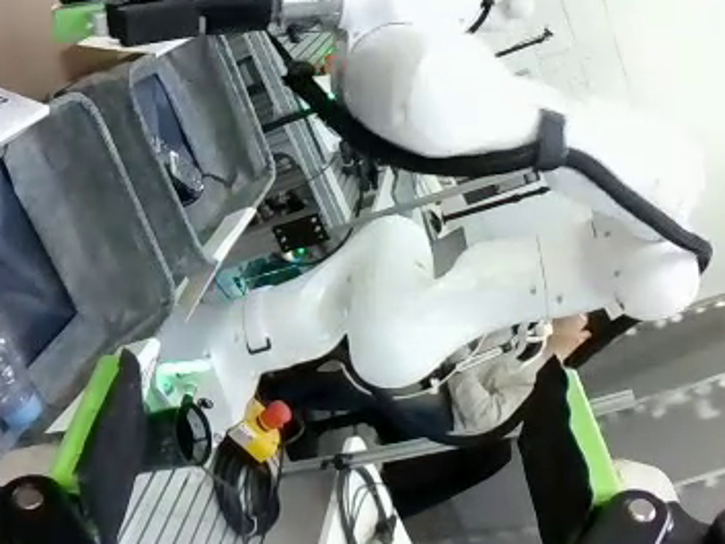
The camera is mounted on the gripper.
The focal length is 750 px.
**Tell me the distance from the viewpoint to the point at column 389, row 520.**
137.0 cm

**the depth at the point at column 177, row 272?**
73.0 cm

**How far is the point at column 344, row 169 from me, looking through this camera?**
227.7 cm

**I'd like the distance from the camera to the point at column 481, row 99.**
52.1 cm

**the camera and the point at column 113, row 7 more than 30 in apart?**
No

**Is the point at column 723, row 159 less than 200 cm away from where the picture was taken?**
No

